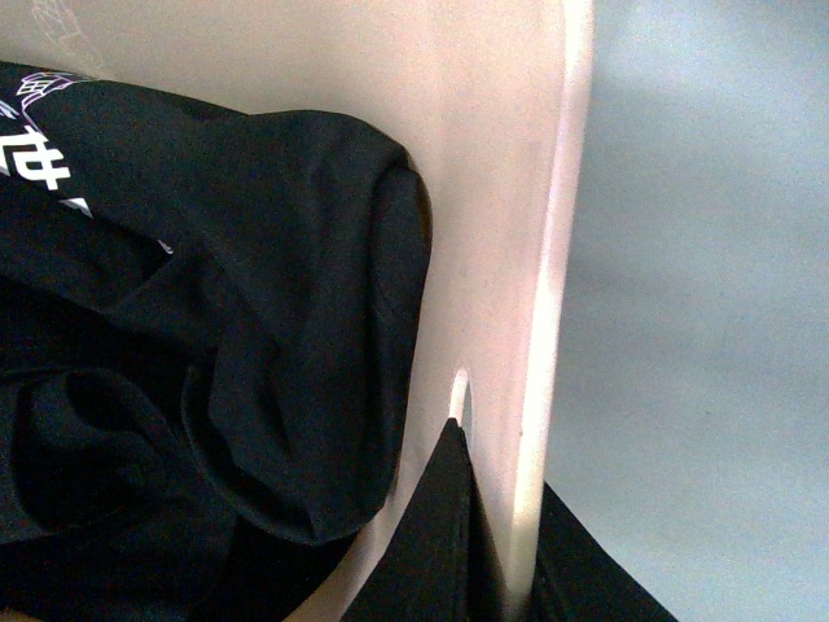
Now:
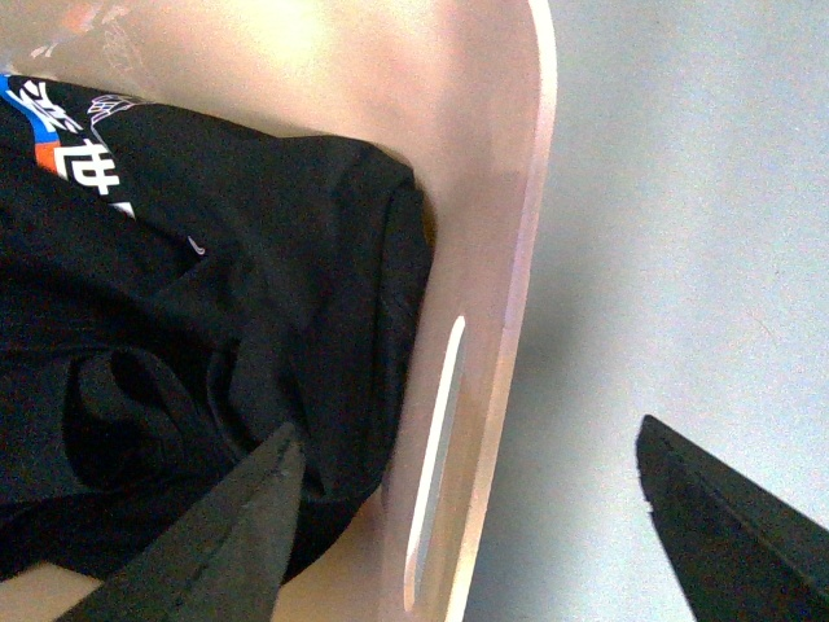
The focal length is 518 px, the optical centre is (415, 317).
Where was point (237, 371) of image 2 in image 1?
[215, 387]
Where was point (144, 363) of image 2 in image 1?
[107, 383]
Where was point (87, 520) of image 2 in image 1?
[55, 560]
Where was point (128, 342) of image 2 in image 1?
[89, 360]
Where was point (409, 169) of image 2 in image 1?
[400, 146]
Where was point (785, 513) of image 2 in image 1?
on the gripper
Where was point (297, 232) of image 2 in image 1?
[272, 227]
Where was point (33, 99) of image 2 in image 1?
out of view
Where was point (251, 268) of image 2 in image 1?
[224, 270]
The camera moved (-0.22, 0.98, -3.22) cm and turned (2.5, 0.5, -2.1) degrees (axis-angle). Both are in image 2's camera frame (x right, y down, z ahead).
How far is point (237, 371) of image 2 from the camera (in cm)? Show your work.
In image 1: (215, 387)
Lens distortion: small
Without the rotation = (215, 387) rotated by (-2.5, -0.5, 2.1) degrees = (206, 403)
Disparity in y = 403 - 371 = 32 px
Pixels from centre = 403 - 317 = 86 px
Depth = (focal length * move down - pixels from centre * move ahead) / disparity = (518 * 0.98 - 86 * (-3.22)) / 32 = (507.64 - (-276.92)) / 32 = 784.56 / 32 = 24.5 cm
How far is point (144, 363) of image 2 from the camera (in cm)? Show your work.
In image 1: (107, 383)
Lens distortion: small
Without the rotation = (107, 383) rotated by (-2.5, -0.5, 2.1) degrees = (96, 395)
Disparity in x = 96 - 144 = -48 px
Pixels from centre = 96 - 415 = -319 px
Depth = (focal length * move right - pixels from centre * move ahead) / disparity = (518 * (-0.22) - (-319) * (-3.22)) / (-48) = (-113.96 - 1027.18) / (-48) = -1141.14 / (-48) = 23.8 cm
